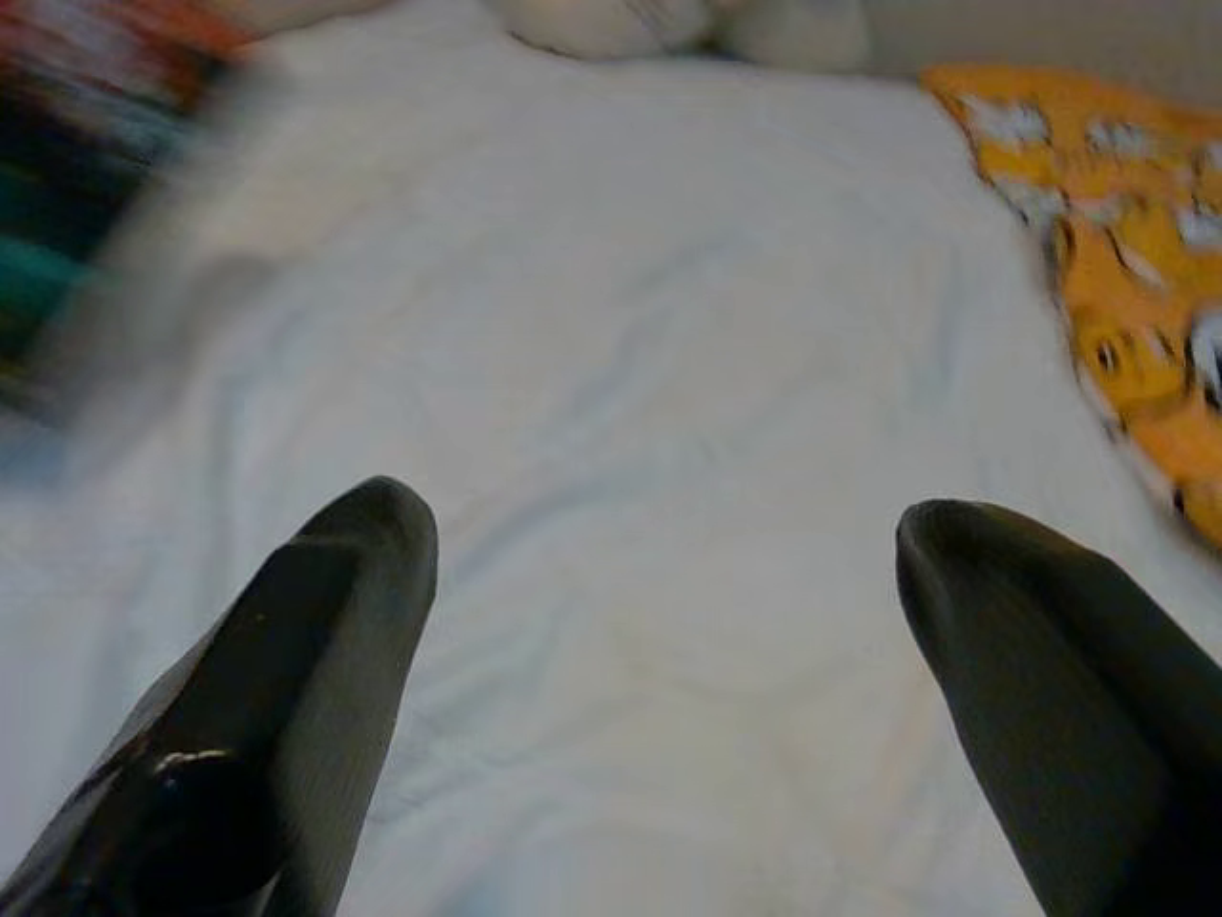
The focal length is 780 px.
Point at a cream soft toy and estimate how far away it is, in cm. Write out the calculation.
Position in the image: (778, 33)
Endpoints: (516, 35), (867, 35)
Size in pixels = 867 - 516 = 351 px
Physical size ~ 44.4 cm
Depth = focal length * physical size / size in pixels = 780 * 44.4 / 351 = 98.7 cm
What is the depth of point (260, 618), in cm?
6.7
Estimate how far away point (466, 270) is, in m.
0.443
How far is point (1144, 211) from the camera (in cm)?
61.3
